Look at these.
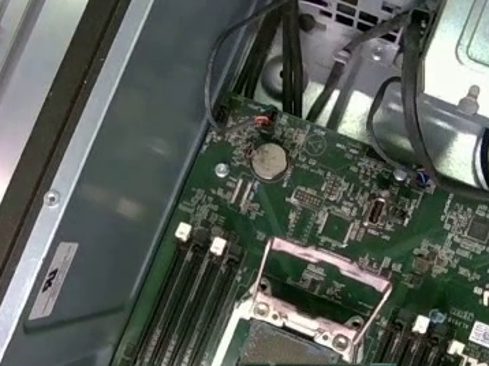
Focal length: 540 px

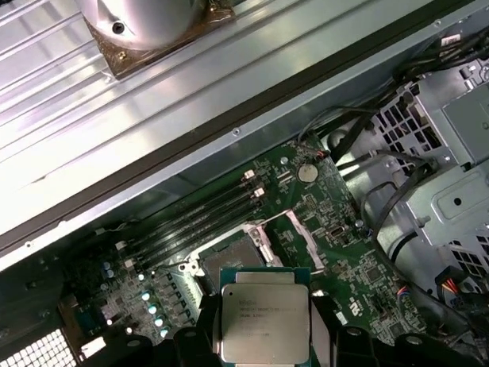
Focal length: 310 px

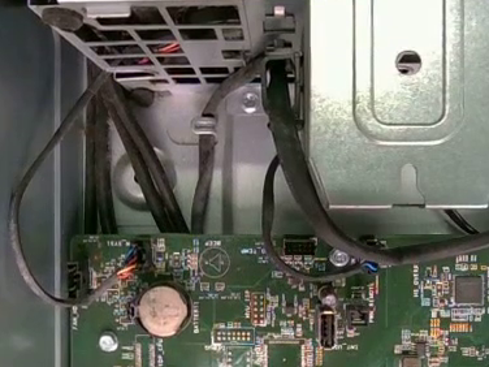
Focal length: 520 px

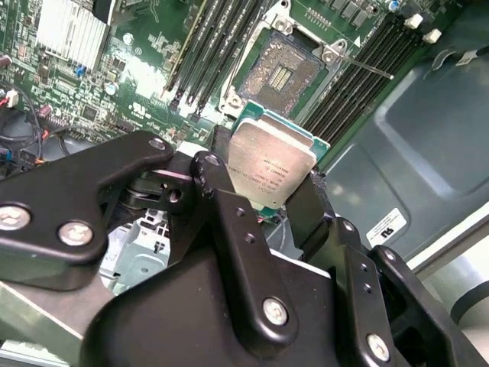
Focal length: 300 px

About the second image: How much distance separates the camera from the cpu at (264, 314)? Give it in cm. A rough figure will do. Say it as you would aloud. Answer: Fifteen centimetres.
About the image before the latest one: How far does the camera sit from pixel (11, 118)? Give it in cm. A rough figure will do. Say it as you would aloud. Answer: Eighteen centimetres.
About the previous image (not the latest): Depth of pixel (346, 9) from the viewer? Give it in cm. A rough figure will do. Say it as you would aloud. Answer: Thirteen centimetres.
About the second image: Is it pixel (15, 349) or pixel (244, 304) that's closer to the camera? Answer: Pixel (244, 304).
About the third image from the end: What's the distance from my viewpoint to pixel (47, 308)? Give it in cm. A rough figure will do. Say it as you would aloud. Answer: Twenty-six centimetres.
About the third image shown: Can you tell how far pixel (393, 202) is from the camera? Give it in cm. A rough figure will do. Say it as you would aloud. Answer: Thirteen centimetres.
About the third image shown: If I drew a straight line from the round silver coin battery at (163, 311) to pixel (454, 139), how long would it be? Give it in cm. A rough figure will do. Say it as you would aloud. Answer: Thirteen centimetres.
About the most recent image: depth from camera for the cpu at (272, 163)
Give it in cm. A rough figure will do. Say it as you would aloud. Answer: Fifteen centimetres.
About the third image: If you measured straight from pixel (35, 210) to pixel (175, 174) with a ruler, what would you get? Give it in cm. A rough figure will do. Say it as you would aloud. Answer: Six centimetres.
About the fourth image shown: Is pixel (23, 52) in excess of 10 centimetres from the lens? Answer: Yes.
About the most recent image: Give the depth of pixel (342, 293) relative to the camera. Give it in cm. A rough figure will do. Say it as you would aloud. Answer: Eight centimetres.
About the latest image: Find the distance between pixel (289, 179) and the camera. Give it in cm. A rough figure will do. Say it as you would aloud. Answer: Fifteen centimetres.
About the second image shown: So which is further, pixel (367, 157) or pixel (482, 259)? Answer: Pixel (367, 157).
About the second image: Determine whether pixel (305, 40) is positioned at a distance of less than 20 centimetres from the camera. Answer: No.
